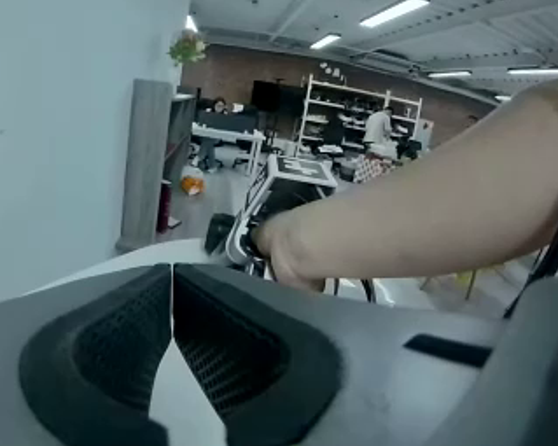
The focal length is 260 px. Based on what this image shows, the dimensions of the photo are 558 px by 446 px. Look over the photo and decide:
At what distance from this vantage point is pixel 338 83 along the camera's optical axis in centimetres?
485.6

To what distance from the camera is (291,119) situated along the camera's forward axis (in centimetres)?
518.0

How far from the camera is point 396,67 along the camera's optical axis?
4.91m

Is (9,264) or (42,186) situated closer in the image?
(9,264)

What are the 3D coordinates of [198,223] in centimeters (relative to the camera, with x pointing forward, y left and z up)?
(123.9, 37.1, -1.1)

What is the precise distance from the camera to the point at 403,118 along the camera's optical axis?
5394mm

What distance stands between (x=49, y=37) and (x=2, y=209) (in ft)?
0.97

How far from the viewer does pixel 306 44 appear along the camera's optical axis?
14.325 ft

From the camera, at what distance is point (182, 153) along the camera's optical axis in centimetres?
147.1

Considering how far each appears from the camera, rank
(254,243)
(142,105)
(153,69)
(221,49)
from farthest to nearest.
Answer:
(221,49) → (153,69) → (142,105) → (254,243)

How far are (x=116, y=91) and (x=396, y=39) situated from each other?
16.910 ft

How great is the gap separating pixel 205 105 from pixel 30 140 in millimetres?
4374

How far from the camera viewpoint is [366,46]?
441.4 centimetres

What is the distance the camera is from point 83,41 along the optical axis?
32.6 centimetres

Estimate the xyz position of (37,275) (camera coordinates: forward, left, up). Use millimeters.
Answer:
(391, 445, -143)

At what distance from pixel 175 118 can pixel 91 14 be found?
0.70 meters

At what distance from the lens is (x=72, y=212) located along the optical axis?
0.48m

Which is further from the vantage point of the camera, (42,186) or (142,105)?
(142,105)

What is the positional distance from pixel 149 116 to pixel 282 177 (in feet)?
2.27

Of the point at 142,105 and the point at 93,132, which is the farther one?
the point at 142,105

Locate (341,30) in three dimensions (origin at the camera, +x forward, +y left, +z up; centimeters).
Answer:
(418.3, -141.4, 330.6)

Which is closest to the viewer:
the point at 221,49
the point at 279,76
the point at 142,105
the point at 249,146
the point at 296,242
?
the point at 296,242

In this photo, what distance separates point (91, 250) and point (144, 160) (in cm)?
35.4
